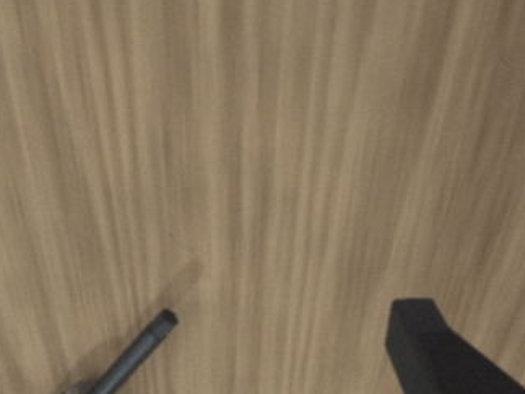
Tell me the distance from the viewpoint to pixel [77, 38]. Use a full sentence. Pixel [77, 38] has a depth from the camera of 17.1 centimetres.
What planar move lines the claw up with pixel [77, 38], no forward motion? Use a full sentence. To point right at pixel [77, 38], I need to shift 3.5 centimetres left and 4.3 centimetres up.
